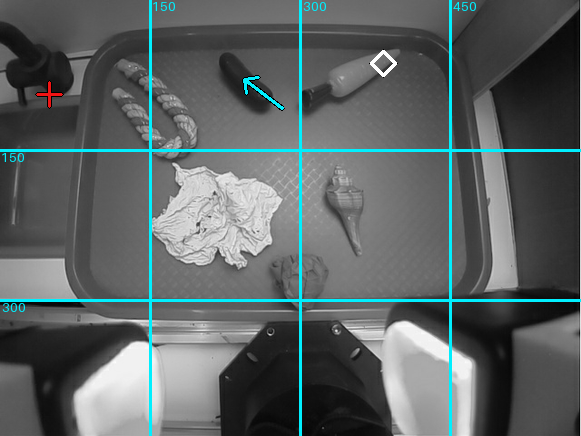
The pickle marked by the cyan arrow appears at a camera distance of 30 centimetres.
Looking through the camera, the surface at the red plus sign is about 33 centimetres away.
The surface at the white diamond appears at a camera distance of 30 centimetres.
